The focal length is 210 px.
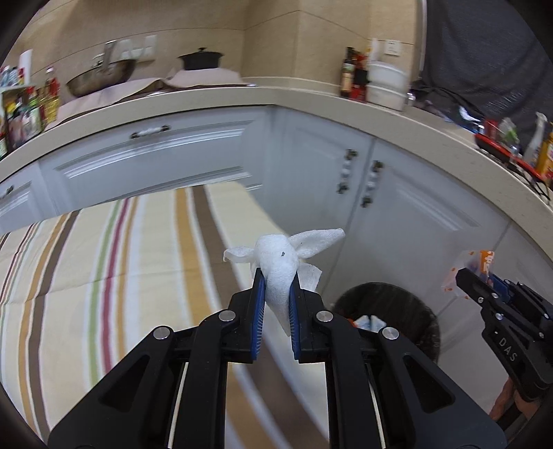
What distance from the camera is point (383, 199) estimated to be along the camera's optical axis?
0.435 metres

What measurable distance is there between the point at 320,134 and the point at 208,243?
1.406 ft

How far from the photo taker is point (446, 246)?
0.325m

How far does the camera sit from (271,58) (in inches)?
28.90

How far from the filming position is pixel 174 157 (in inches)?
22.35

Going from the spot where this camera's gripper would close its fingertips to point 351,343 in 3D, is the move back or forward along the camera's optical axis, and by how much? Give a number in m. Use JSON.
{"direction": "back", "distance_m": 0.070}

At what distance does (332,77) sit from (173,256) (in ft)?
3.083

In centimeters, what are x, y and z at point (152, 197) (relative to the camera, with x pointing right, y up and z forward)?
(-23.3, 4.8, 34.8)

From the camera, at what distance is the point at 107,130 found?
0.397m

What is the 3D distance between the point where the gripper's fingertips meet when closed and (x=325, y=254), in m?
0.571

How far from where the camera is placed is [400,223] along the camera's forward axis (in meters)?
0.414

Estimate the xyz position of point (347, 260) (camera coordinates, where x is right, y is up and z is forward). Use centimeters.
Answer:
(20.2, -10.7, 59.2)

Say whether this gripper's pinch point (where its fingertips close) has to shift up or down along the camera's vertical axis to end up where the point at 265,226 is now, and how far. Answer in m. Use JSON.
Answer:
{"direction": "up", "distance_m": 0.030}

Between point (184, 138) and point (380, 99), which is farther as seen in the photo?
point (380, 99)

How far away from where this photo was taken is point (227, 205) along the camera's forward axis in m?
0.344

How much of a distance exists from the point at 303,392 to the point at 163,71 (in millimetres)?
1237

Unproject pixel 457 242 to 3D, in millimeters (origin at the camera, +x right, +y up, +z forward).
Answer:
(345, -37, 301)

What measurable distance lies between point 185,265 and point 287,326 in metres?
0.168

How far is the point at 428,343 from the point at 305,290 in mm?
441

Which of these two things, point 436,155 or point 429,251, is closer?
point 436,155

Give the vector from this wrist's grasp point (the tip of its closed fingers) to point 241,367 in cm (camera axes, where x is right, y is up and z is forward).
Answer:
(-3.0, -8.8, 1.9)

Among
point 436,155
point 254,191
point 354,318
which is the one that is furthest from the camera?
point 254,191

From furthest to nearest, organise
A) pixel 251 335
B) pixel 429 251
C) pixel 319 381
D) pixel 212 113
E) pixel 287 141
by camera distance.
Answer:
1. pixel 287 141
2. pixel 212 113
3. pixel 429 251
4. pixel 319 381
5. pixel 251 335

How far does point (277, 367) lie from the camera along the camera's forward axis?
0.153 metres

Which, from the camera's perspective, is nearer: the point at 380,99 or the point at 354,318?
the point at 354,318

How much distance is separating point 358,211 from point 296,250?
432mm

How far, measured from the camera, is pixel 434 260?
0.354 metres
